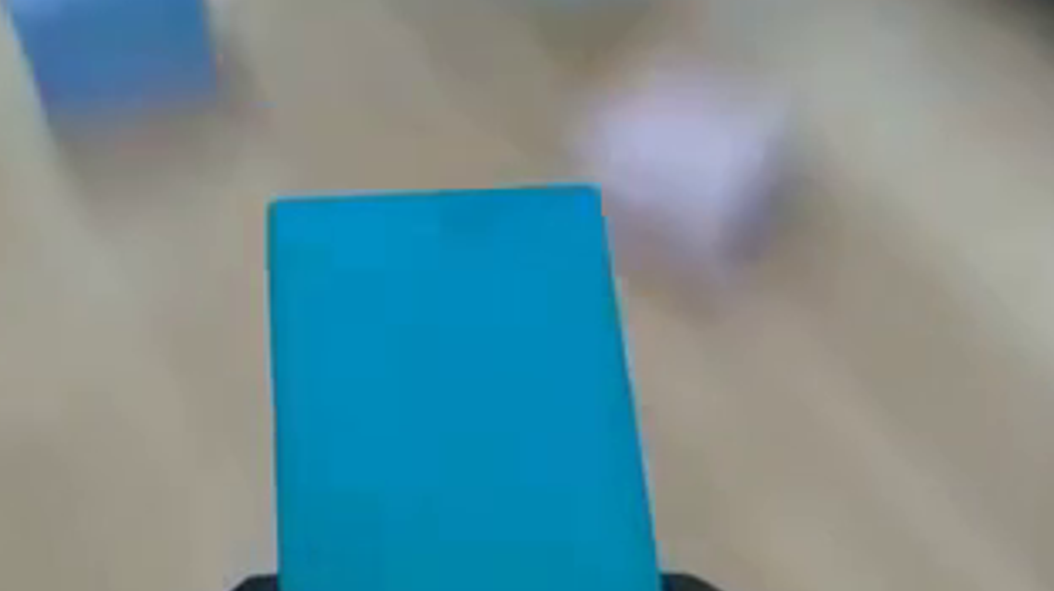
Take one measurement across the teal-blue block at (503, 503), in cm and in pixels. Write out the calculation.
Actual span ≈ 3.3 cm
Opposite edges: (277, 519), (648, 493)
Apparent span = sqrt((648 - 277)^2 + (519 - 493)^2) = 372 px
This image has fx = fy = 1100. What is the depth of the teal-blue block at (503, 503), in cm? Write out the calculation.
Depth = focal length * actual span / apparent span = 1100 * 3.3 / 372 = 9.8 cm
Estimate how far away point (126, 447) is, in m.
0.270
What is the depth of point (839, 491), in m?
0.252
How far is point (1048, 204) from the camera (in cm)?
30.3
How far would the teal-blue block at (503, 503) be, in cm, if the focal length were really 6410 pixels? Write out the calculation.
Depth = focal length * actual span / apparent span = 6410 * 3.3 / 372 = 56.9 cm
